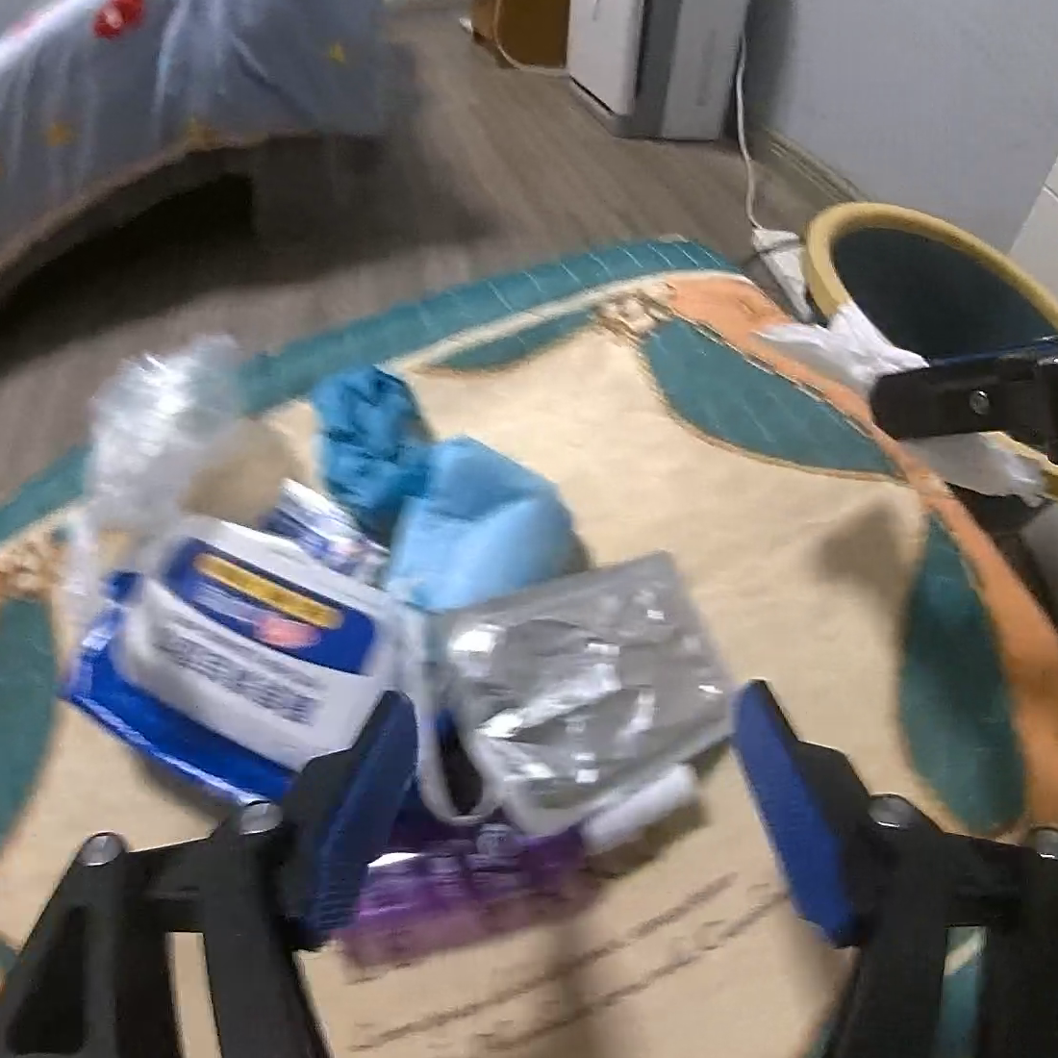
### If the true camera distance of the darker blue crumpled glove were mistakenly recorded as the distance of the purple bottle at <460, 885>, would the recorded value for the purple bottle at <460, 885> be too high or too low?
too high

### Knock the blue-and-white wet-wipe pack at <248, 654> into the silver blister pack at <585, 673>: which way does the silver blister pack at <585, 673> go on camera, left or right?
right

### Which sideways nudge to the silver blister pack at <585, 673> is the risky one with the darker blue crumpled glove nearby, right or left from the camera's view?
left

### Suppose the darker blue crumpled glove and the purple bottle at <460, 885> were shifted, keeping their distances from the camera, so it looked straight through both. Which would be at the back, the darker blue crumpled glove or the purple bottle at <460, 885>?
the darker blue crumpled glove

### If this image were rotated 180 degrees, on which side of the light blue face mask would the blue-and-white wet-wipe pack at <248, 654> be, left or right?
right

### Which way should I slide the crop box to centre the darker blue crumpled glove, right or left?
left

